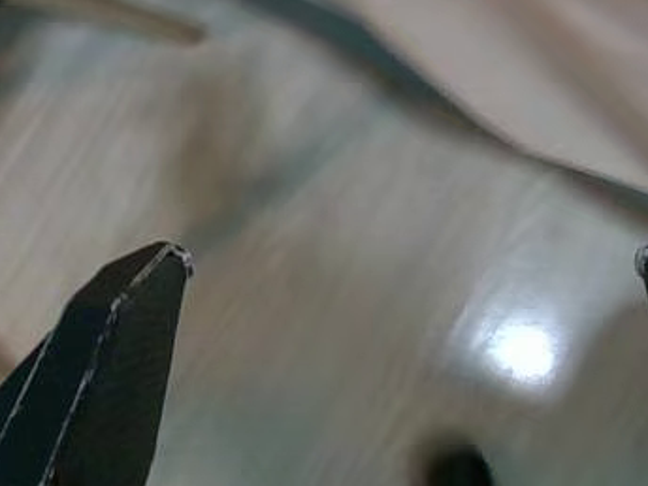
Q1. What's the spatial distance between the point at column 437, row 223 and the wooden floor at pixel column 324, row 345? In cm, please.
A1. 13.9 cm.

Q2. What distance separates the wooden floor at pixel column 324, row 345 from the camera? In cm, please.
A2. 65.1 cm.

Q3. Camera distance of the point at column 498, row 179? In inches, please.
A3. 25.0 in.

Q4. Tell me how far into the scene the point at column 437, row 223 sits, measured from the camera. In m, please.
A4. 0.640 m.

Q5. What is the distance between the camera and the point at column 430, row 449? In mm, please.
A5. 641 mm.

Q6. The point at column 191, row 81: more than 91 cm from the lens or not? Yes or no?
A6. No.

